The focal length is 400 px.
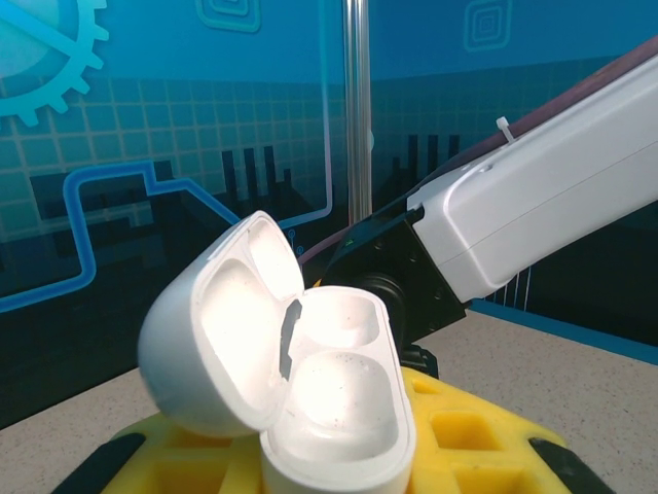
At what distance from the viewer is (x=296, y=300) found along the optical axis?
87 millimetres

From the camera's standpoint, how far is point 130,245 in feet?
1.849

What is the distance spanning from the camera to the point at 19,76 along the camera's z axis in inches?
17.54

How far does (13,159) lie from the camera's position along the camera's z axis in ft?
1.485

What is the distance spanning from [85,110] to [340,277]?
47.0 cm

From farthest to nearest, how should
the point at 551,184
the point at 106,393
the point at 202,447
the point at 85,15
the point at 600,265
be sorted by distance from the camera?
the point at 600,265
the point at 106,393
the point at 85,15
the point at 551,184
the point at 202,447

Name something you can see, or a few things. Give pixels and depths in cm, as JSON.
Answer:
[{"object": "case", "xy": [334, 396], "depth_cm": 6.4}]

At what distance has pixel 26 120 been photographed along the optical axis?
0.456 meters

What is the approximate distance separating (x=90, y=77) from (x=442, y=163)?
576mm

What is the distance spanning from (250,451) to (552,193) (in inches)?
6.61

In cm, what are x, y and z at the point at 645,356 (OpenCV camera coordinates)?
(45.9, 16.0, 57.5)

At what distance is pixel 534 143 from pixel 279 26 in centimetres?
63.4

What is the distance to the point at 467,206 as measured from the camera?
7.12 inches

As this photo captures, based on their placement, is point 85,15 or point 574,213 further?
point 85,15

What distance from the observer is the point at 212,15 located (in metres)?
0.596

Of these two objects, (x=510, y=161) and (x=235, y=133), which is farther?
(x=235, y=133)

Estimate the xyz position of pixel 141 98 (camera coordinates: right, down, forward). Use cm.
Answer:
(-25.6, -20.2, 54.2)

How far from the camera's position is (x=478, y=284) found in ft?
0.614
